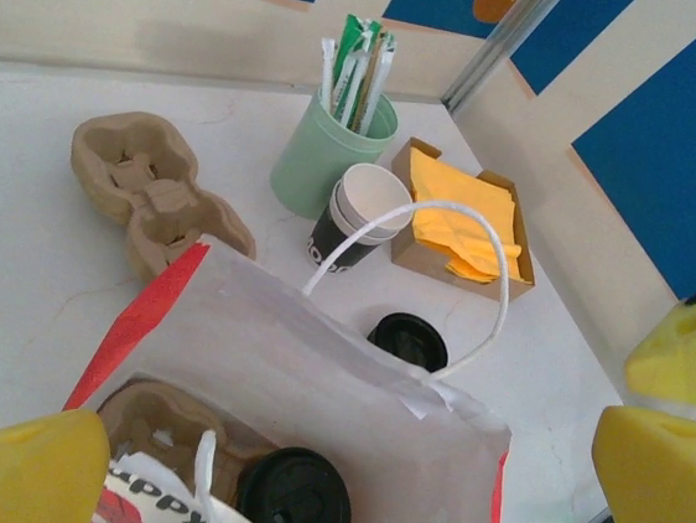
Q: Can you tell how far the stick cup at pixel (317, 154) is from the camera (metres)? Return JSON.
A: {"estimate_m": 0.556}
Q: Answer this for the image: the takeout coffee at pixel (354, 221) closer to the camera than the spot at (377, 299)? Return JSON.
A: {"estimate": true}
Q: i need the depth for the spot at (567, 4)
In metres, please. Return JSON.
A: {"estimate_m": 0.809}
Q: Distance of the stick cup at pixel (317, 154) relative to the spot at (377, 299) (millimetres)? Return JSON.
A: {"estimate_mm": 198}
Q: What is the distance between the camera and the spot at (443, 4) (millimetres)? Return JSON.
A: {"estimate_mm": 779}
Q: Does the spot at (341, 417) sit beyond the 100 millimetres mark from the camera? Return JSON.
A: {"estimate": true}
